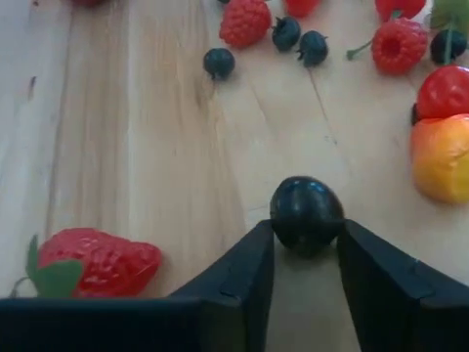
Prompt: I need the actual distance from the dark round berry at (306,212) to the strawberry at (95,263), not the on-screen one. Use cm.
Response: Around 6.2 centimetres.

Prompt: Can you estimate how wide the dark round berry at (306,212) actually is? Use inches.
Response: It's about 0.9 inches across.

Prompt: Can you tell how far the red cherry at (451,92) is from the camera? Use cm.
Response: The depth is 11.9 centimetres.

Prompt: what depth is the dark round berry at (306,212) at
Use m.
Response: Roughly 0.097 metres.

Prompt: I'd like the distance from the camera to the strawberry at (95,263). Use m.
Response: I'd estimate 0.088 metres.

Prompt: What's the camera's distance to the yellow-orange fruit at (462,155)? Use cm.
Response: About 9.7 centimetres.

